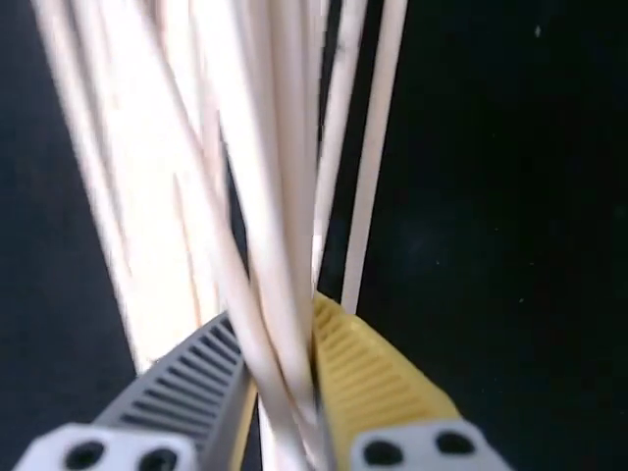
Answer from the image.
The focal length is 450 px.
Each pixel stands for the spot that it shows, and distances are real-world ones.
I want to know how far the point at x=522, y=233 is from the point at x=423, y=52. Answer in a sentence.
The distance separating the point at x=522, y=233 and the point at x=423, y=52 is roughly 6.7 cm.
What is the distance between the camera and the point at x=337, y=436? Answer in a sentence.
The distance between the lens and the point at x=337, y=436 is 8.1 cm.
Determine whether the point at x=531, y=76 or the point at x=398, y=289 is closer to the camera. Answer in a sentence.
Weighing the point at x=531, y=76 against the point at x=398, y=289 for camera distance, the nearer is the point at x=531, y=76.
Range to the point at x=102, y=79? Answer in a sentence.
The distance between the lens and the point at x=102, y=79 is 12.4 cm.
